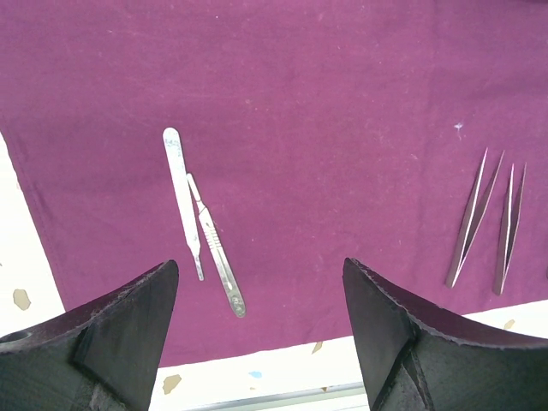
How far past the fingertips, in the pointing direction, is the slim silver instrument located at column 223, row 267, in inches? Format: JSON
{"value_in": 2.7}
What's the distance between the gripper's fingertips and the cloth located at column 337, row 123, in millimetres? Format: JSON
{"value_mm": 148}
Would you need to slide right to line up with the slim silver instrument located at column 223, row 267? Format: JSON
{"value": false}
